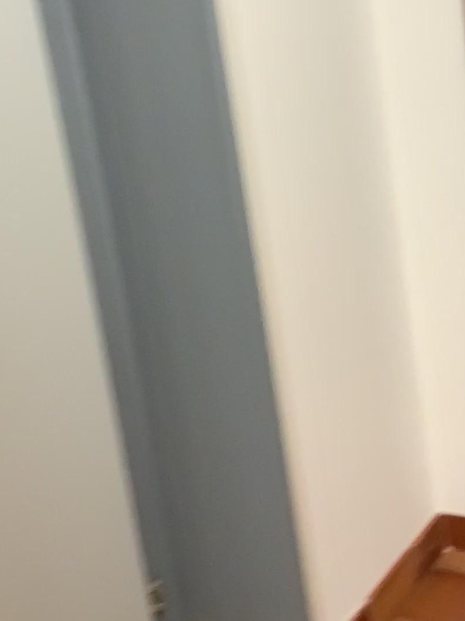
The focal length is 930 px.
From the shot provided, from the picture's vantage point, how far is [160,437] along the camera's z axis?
2318 millimetres

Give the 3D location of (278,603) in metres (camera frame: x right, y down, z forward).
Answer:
(0.11, 0.69, 2.27)

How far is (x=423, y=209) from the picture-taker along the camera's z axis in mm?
2516

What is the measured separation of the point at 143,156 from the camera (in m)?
2.08

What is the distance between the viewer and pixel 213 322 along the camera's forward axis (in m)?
2.12

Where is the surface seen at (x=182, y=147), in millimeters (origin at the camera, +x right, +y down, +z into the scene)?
(-108, -352, 2012)

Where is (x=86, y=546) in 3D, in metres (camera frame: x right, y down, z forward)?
(-0.32, 0.52, 2.16)

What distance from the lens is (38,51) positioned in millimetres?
1962

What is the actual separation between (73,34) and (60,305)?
1.96ft

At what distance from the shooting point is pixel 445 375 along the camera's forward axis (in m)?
2.62

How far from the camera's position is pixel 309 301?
2140mm

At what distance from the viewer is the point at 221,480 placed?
7.42 ft

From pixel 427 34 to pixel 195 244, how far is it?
860 mm

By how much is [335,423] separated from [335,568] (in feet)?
1.16

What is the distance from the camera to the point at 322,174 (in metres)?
2.17
